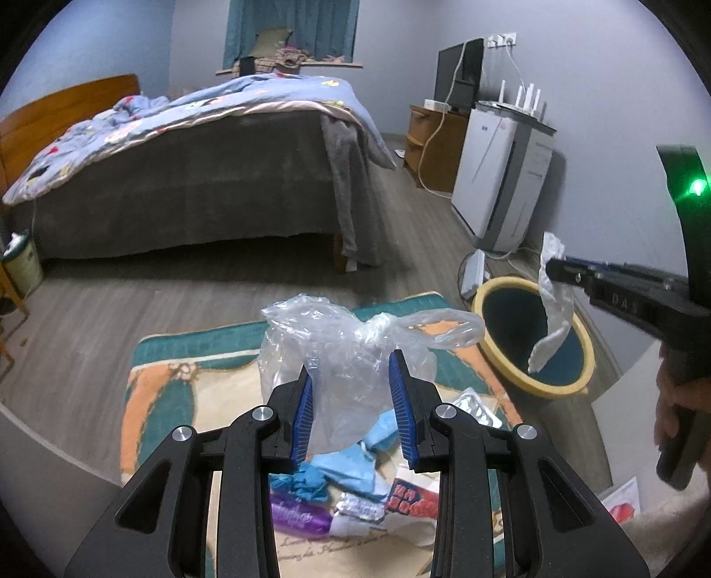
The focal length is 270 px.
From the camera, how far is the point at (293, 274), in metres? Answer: Maybe 0.844 metres.
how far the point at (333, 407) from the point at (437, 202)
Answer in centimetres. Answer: I'd say 147.0 centimetres.
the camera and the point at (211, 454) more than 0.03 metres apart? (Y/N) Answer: Y
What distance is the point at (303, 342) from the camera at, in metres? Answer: Depth: 0.124 metres.
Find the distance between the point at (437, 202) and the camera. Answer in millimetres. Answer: Its depth is about 1410 millimetres.
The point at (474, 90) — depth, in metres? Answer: Around 1.014 metres.
